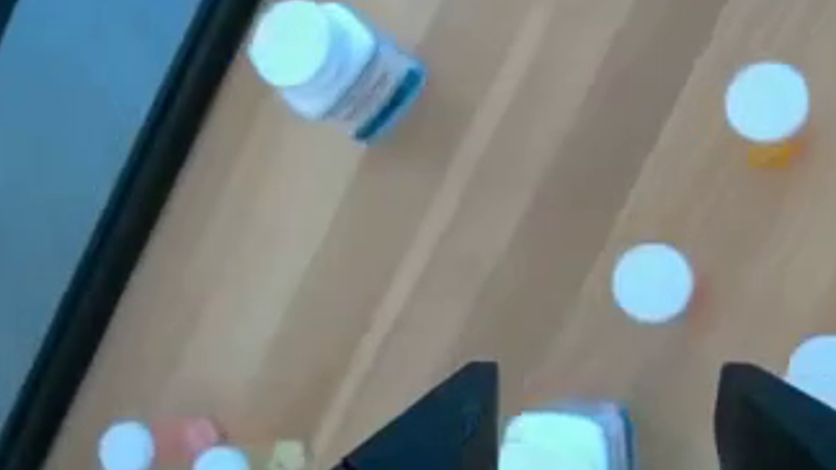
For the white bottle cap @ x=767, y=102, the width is 2.7 centimeters.
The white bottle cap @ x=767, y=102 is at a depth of 27.5 centimeters.
